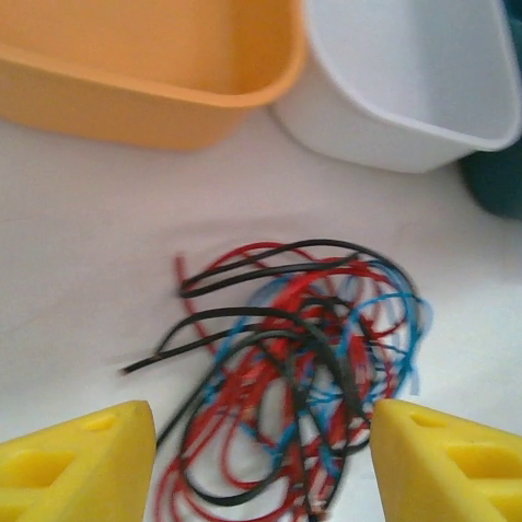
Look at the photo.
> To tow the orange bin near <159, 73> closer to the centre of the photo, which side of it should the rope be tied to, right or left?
Right
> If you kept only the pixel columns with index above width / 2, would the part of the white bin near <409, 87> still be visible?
Yes
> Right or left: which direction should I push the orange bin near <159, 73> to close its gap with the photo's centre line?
Right
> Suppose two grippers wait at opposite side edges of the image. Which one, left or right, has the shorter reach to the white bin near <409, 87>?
Right
